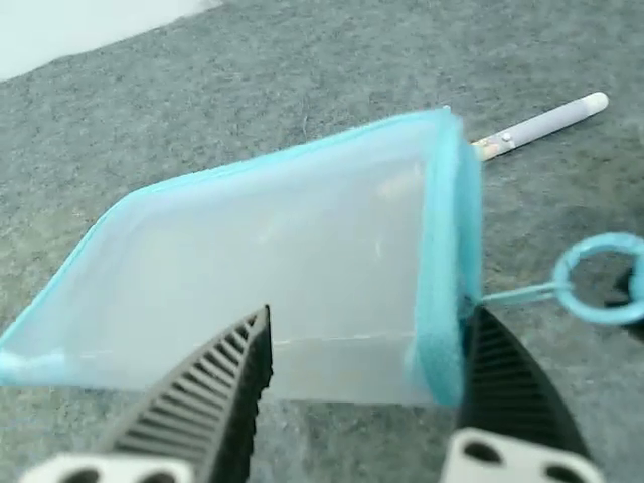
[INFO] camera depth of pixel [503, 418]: 8.1 cm
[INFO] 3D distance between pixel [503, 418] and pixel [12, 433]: 23.4 cm
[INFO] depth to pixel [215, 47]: 33.7 cm
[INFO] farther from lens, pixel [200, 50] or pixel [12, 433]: pixel [200, 50]
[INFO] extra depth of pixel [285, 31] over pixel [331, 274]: 14.3 cm
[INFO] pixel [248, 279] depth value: 20.1 cm
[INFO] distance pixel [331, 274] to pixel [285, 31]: 22.2 cm
